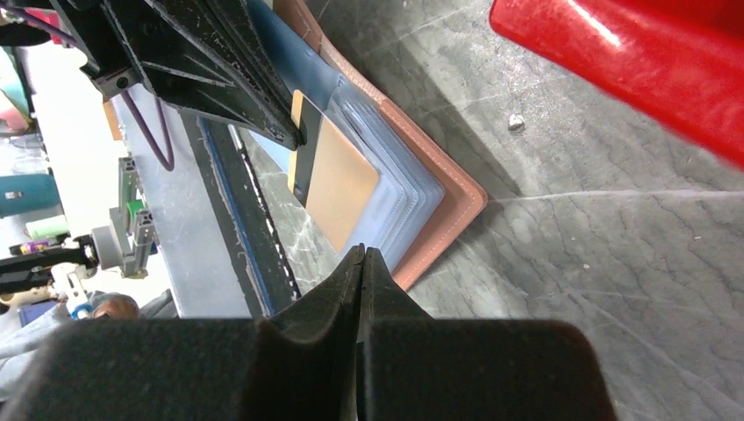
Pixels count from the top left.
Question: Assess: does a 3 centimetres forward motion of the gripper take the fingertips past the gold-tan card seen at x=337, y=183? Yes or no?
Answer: no

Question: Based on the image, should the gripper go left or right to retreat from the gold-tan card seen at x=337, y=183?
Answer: right

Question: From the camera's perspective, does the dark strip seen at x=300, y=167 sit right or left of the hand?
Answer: left

